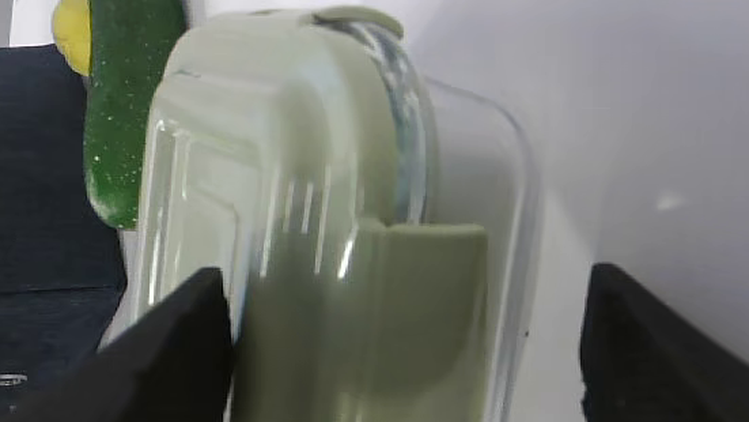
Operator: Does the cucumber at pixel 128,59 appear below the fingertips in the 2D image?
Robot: No
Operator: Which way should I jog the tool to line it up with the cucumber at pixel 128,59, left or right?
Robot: Left
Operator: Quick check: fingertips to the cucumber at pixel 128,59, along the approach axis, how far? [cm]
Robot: 19.2 centimeters
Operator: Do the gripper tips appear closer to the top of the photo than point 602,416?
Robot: Yes
